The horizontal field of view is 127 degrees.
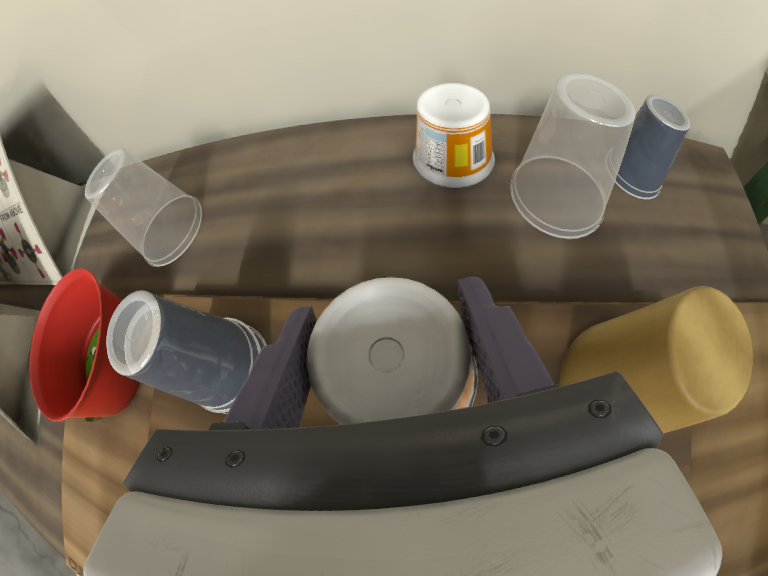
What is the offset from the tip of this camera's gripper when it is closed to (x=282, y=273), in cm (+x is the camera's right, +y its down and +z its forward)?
(-9.0, -2.3, 14.0)

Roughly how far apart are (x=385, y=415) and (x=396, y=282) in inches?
1.91

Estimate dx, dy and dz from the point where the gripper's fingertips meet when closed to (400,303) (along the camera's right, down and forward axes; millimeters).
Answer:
(5, -5, -25)

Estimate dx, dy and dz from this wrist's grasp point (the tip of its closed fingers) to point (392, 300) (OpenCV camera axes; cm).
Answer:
(0.2, -0.6, -2.4)

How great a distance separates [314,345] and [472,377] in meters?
0.074

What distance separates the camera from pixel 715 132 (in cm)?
27.7

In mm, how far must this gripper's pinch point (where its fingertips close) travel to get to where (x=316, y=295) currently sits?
139

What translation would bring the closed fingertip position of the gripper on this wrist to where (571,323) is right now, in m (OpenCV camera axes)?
(0.124, 0.013, 0.056)

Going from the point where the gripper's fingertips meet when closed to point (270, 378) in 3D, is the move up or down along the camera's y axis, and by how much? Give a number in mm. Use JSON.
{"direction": "down", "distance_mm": 19}

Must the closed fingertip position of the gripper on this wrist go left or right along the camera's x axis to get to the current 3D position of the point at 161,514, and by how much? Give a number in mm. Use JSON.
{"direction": "left", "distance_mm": 44}

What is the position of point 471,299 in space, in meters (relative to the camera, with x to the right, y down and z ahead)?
(0.033, 0.004, 0.126)

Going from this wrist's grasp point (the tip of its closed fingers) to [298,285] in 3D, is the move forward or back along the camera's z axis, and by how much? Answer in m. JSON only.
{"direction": "forward", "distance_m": 0.133}

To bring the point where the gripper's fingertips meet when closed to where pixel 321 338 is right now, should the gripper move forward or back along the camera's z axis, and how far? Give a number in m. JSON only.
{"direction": "back", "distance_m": 0.027}

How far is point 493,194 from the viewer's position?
0.946ft

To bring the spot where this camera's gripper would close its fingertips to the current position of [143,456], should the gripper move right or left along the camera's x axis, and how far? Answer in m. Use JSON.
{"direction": "left", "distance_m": 0.059}

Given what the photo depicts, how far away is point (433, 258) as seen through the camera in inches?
10.81

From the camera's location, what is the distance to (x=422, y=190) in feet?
0.987

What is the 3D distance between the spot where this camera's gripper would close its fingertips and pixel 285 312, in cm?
11.8

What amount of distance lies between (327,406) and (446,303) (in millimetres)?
56

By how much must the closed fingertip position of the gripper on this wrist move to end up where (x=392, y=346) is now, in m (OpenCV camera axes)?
(0.002, 0.010, -0.029)
